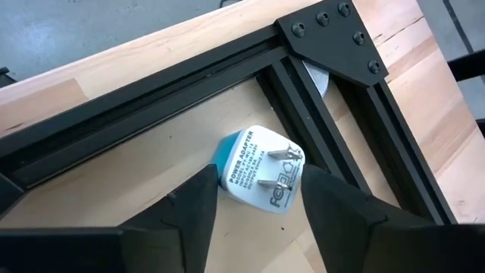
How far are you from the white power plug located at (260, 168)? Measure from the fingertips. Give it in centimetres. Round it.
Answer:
roughly 1 centimetre
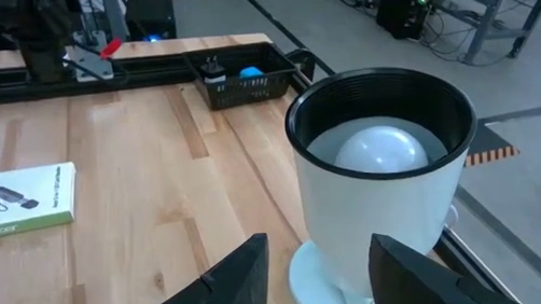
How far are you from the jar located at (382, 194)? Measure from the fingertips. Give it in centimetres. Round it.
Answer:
roughly 8 centimetres
